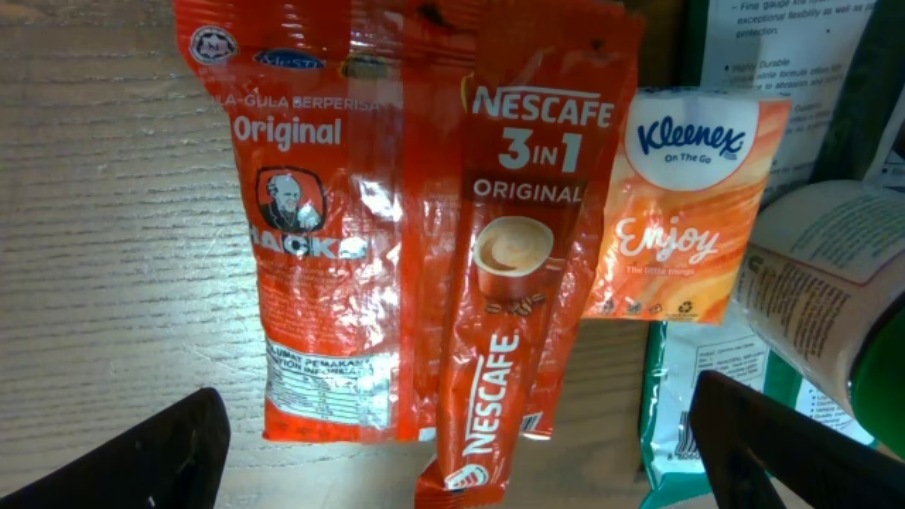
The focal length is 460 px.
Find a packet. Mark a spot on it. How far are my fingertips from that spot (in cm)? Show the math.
Where the fingertips would meet: pixel (447, 421), depth ≈ 9.5 cm
Packet: pixel (702, 139), depth ≈ 12.8 cm
Ahead = object depth - fingertip depth = 12.8 - 9.5 = 3.3 cm
Right of the fingertips ≈ 7.1 cm
Down from the fingertips ≈ -6.7 cm
Total distance = √(ahead² + right² + down²) = √(3.3² + 7.1² + (-6.7)²) = 10.3 cm
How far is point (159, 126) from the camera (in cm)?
12.8
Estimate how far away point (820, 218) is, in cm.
14.8
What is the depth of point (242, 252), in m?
0.148
